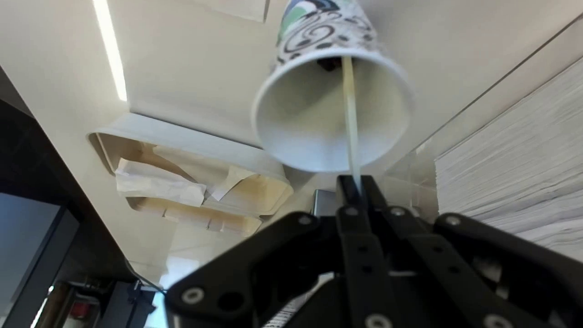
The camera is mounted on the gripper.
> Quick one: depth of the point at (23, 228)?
2.767 meters from the camera.
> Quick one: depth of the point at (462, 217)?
0.121 meters from the camera.
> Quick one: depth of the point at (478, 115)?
0.320 meters from the camera.
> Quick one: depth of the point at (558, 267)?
0.096 meters from the camera.
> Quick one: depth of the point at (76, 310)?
4.887 meters from the camera.
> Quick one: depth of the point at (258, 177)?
0.493 meters from the camera.
